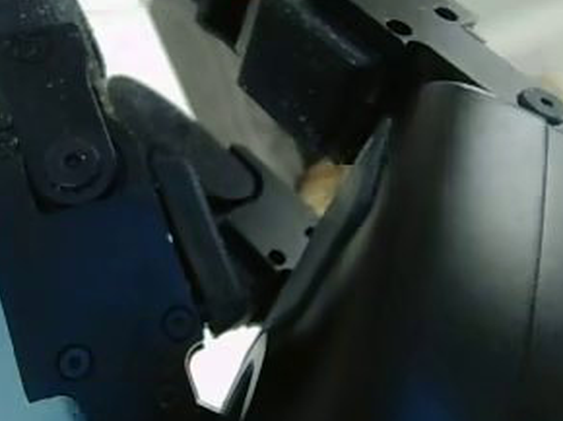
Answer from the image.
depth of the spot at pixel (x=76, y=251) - 0.073 m
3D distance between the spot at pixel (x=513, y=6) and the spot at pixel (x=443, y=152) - 3.715 m
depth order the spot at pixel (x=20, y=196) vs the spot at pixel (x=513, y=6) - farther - The spot at pixel (x=513, y=6)
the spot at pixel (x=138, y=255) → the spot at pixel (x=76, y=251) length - 0.008 m
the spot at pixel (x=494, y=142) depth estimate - 0.070 m
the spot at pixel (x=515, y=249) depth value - 0.063 m
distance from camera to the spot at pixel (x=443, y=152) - 0.068 m
